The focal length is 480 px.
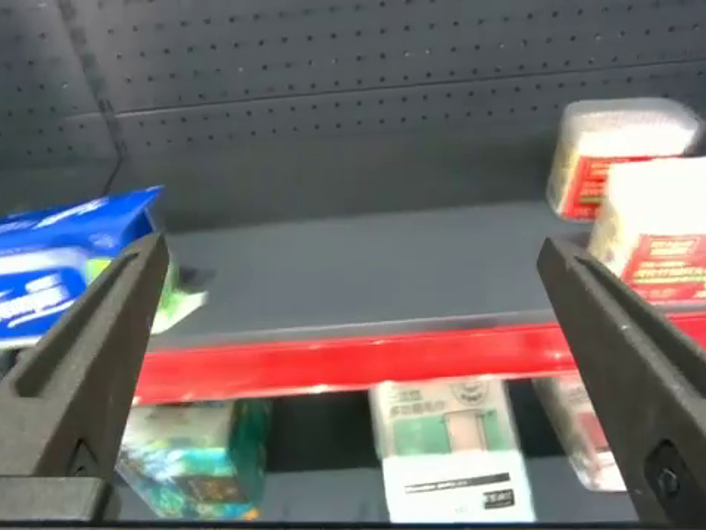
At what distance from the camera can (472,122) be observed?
58.0cm

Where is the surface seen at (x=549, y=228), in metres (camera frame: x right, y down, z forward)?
(0.165, -0.030, 0.428)

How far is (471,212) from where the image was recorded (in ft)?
1.478

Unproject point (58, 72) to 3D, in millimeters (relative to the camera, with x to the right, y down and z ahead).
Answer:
(-329, -214, 518)

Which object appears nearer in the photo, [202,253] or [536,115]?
[202,253]

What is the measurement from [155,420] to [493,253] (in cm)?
39.4

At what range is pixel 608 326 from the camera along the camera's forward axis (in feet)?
0.343

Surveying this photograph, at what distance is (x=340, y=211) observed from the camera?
0.463 meters

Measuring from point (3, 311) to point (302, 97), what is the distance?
1.215ft

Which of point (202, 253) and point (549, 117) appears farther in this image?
point (549, 117)

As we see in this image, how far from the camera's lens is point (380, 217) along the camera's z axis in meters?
0.451

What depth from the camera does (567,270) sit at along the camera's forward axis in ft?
0.394

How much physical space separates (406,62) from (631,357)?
1.641 ft

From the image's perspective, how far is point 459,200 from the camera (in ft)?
1.530

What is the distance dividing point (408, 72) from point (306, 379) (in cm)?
36.2

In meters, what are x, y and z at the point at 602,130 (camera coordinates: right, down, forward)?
(0.193, -0.105, 0.395)

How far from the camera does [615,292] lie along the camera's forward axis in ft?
0.361

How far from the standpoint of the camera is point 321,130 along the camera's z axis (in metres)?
0.572

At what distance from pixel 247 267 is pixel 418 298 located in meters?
0.144

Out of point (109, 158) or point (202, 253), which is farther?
point (109, 158)

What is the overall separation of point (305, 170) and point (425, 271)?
0.202m
